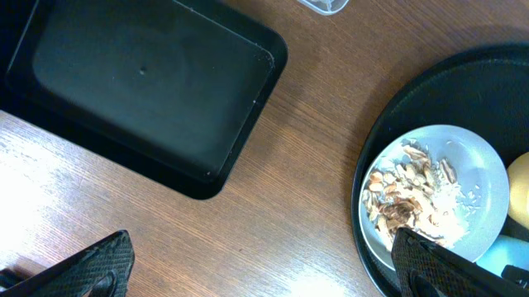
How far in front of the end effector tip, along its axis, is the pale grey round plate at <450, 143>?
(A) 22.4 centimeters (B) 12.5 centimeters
A
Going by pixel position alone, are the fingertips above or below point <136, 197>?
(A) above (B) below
B
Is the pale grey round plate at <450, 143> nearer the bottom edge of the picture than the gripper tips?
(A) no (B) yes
A
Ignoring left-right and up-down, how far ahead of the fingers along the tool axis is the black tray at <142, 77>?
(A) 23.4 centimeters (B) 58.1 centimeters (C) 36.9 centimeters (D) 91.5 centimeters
A
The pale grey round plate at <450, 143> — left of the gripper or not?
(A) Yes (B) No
B
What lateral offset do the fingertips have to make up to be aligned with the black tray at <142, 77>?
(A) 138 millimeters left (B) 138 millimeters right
A
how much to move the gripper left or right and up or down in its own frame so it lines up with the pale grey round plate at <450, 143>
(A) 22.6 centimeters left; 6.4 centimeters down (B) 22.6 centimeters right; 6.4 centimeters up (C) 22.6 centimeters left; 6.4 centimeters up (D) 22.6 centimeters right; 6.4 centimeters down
D
